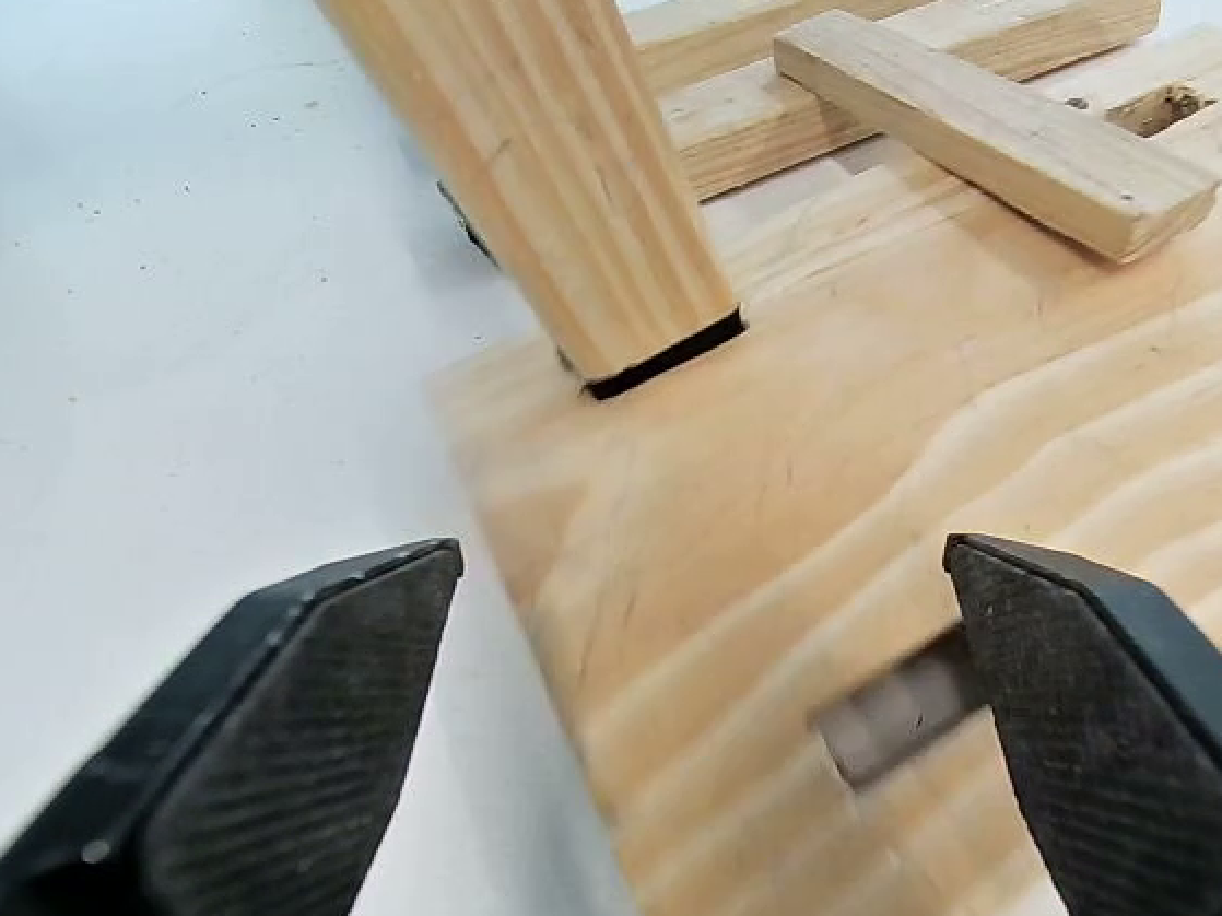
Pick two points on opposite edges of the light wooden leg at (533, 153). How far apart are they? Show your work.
Physical span ≈ 4.0 cm
Opposite edges: (463, 202), (641, 79)
Span in pixels = √((641 - 463)² + (202 - 79)²) = 216 px
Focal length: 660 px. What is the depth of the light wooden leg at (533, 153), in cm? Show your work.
Distance from the camera = focal length · physical span / span in pixels = 660 · 4.0 / 216 = 12.2 cm
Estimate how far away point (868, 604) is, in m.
0.116
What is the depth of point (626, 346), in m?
0.144
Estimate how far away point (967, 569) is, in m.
0.093
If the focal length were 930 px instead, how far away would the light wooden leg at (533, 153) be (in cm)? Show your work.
Distance from the camera = focal length · physical span / span in pixels = 930 · 4.0 / 216 = 17.2 cm
